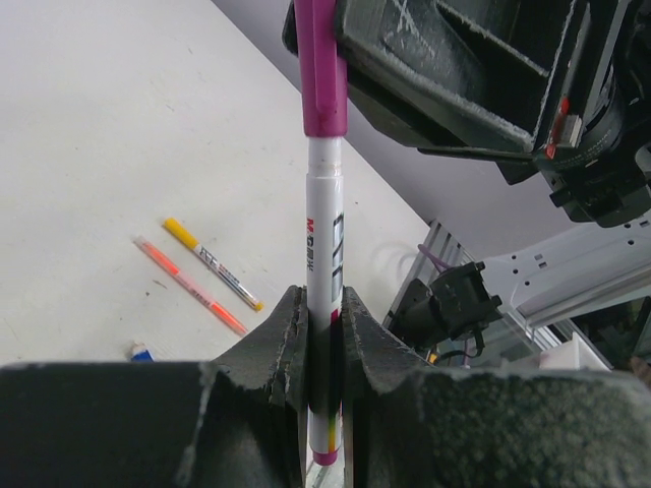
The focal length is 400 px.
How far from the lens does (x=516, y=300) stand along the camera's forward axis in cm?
47.5

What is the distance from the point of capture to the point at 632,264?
0.701 m

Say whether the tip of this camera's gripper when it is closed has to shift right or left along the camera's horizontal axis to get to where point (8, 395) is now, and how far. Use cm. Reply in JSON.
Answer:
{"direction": "left", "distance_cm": 2.6}

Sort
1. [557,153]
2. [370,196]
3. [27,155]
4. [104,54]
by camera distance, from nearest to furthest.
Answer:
[557,153] → [27,155] → [104,54] → [370,196]

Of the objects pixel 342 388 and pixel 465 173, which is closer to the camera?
pixel 342 388

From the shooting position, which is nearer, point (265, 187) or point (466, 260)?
point (265, 187)

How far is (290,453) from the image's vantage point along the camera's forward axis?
6.9cm

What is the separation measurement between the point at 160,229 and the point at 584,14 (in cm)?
40.4

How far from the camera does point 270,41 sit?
2.523ft

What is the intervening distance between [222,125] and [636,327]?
299.8 cm

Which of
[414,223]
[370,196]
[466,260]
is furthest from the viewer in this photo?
[466,260]

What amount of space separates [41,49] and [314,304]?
53.6 centimetres

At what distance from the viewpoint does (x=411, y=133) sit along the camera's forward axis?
0.139 m

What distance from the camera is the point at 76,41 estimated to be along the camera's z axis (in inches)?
19.54

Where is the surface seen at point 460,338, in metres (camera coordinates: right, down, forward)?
(0.171, 0.115, 0.508)

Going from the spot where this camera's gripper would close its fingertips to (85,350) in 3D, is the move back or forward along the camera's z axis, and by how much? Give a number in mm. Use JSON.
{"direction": "forward", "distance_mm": 179}

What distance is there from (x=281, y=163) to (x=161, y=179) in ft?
0.650

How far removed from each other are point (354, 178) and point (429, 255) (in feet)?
0.633

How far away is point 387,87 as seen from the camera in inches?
4.16

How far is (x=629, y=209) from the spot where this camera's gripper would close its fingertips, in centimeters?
20.8

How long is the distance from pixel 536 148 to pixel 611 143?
12.3 cm

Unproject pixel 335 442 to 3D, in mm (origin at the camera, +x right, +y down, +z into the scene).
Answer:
(3, 61, 125)

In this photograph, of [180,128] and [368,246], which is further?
[368,246]

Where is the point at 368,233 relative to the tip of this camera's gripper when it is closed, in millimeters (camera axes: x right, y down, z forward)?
(69, -42, 501)

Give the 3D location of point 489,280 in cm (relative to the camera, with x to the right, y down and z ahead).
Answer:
(19.9, 3.9, 48.3)

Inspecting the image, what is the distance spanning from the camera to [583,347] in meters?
0.723

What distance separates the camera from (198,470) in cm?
3.3
